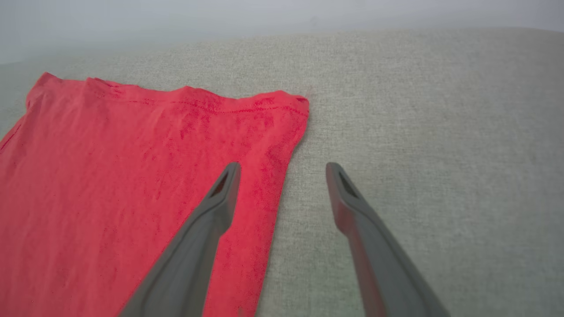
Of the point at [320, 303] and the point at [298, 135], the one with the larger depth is the point at [298, 135].
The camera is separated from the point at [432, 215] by 14 cm.
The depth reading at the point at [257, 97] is 20 cm.
